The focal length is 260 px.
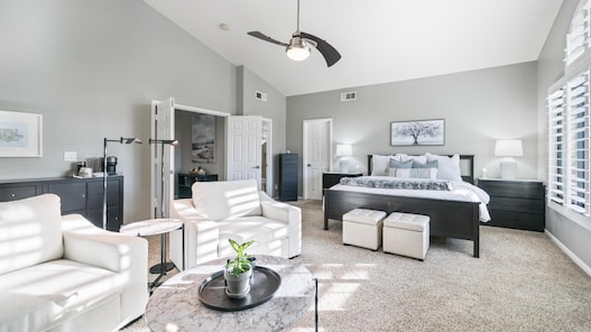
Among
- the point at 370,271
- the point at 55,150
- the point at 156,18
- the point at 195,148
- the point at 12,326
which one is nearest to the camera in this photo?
the point at 12,326

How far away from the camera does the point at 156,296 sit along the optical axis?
4.84 feet

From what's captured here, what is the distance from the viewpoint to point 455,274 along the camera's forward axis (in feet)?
8.63

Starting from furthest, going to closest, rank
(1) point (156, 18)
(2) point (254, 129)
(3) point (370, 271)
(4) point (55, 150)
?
1. (2) point (254, 129)
2. (1) point (156, 18)
3. (4) point (55, 150)
4. (3) point (370, 271)

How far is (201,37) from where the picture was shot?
5.22m

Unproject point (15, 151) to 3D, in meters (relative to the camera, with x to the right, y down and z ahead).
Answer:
(-3.34, -0.18, 3.37)

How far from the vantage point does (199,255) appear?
8.17ft

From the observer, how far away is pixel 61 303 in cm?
152

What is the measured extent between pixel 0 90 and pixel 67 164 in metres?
1.07

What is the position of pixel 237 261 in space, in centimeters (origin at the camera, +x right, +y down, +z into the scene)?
(-31, 52, 147)

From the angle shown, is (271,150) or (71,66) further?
(271,150)

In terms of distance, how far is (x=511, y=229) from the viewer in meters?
4.11

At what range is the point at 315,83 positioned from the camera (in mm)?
6364

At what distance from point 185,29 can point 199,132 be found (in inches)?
104

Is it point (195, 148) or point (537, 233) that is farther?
point (195, 148)

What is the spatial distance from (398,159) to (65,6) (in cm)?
583

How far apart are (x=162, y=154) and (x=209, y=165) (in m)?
2.38

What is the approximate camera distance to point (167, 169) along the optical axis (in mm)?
4404

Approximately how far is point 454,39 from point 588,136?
2.49m

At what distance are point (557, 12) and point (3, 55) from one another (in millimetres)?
7157

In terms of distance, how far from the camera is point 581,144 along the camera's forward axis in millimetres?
2987

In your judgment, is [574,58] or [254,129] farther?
[254,129]

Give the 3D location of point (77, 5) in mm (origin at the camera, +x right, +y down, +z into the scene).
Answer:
(-3017, -2260, 3761)
